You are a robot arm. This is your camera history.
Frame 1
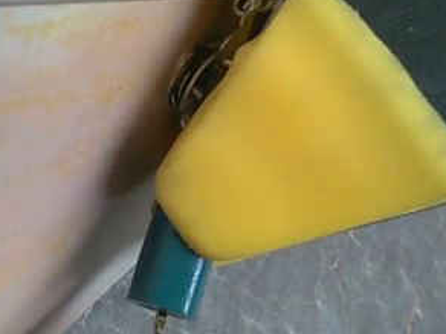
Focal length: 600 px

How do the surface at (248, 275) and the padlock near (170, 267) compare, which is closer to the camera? The padlock near (170, 267)
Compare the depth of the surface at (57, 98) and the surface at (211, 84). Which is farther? The surface at (211, 84)
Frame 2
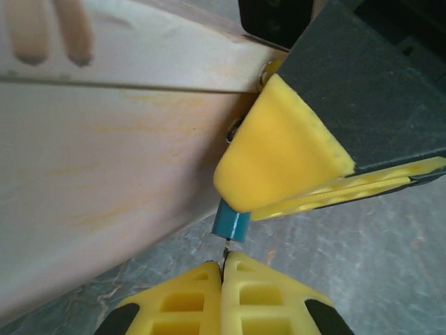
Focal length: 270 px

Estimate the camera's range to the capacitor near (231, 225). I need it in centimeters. About 9.1 centimetres
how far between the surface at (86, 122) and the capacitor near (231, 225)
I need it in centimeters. About 5.4 centimetres
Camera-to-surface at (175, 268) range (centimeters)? About 19.0 centimetres
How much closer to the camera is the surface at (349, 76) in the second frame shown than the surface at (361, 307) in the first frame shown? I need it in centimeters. 29.3 centimetres
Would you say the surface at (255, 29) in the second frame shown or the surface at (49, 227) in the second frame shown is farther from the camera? The surface at (255, 29) in the second frame shown
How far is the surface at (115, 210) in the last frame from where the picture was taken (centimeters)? About 7.9 centimetres
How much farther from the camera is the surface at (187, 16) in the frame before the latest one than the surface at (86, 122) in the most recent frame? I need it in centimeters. 2.5 centimetres
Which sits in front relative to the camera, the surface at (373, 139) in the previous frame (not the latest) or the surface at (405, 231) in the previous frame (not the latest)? The surface at (373, 139) in the previous frame (not the latest)
